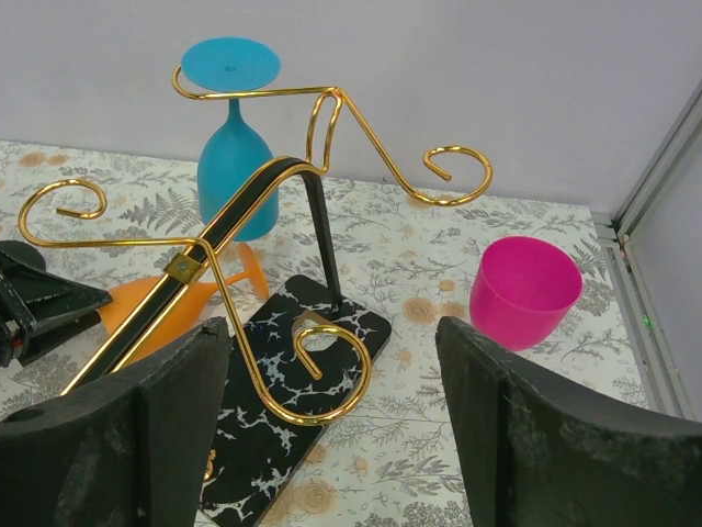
Pixel (502, 503) appears at a camera distance of 0.093 m.
Pixel (588, 67) appears at a camera distance of 0.575 m.
Of the pair pixel (340, 56) and pixel (298, 200), the one farther out is pixel (298, 200).
Pixel (225, 469) sits 0.418 m from the camera.
